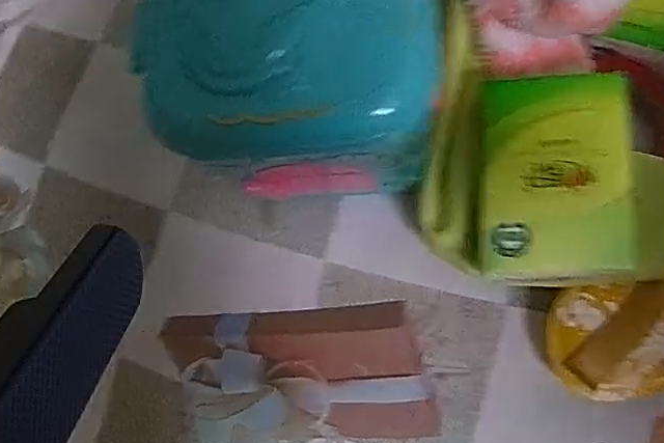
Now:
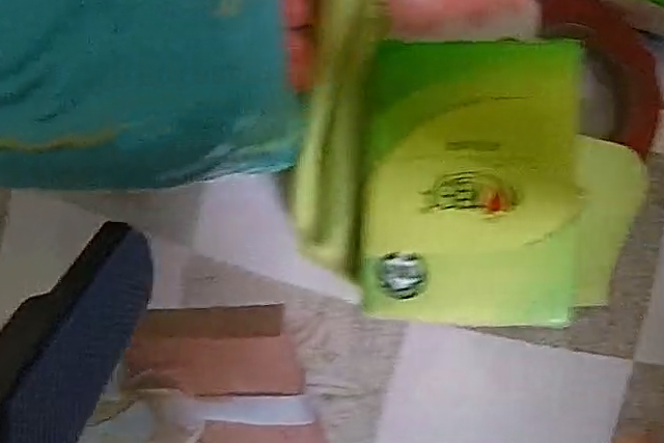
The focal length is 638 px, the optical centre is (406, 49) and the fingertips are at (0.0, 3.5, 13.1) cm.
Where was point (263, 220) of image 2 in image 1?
[387, 234]
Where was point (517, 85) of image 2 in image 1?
[586, 102]
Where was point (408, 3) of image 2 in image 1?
[504, 56]
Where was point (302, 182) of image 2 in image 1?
[426, 189]
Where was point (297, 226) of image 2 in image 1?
[421, 225]
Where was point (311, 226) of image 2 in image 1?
[434, 220]
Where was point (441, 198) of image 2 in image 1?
[538, 180]
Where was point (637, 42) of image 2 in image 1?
out of view
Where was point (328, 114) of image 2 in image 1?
[448, 137]
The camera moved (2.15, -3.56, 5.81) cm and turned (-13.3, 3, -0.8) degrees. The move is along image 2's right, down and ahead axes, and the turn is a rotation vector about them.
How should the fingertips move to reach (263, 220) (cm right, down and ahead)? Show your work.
Match in image 1: (387, 234)
Lens distortion: small
Corrected for the turn = (387, 234) rotated by (13.3, -3, 0.8) degrees = (353, 81)
Disparity in y = 81 − 220 = -139 px
Pixels from centre = 81 − 49 = 32 px
Depth = (focal length × move down − pixels from centre × move ahead) / disparity = (638 × (-3.56) − 32 × 5.81) / (-139) = (-2271.28 − 185.92) / (-139) = -2457.2 / (-139) = 17.7 cm
Right of the camera ≈ -4.2 cm
Down from the camera ≈ 5.0 cm
Offset = (right, down, depth) − fingertips = (-4.2, 5.0, 17.7) − (0.0, 3.5, 13.1) = (-4.2, 1.5, 4.6) cm
Between the fingers? no
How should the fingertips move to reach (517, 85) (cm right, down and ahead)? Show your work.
Match in image 1: (586, 102)
Lens distortion: small
Corrected for the turn = (586, 102) rotated by (13.3, -3, 0.8) degrees = (552, -44)
Disparity in y = -44 − 85 = -129 px
Pixels from centre = -44 − 49 = -93 px
Depth = (focal length × move down − pixels from centre × move ahead) / disparity = (638 × (-3.56) − (-93) × 5.81) / (-129) = (-2271.28 − (-540.33)) / (-129) = -1730.95 / (-129) = 13.4 cm
Right of the camera = (x − centre x) × depth / focal length = (517 − 406) × 13.4 / 638 = 2.3 cm
Down from the camera = (y − centre y) × depth / focal length = (85 − 49) × 13.4 / 638 = 0.8 cm
Offset = (right, down, depth) − fingertips = (2.3, 0.8, 13.4) − (0.0, 3.5, 13.1) = (2.3, -2.7, 0.3) cm
Between the fingers? no
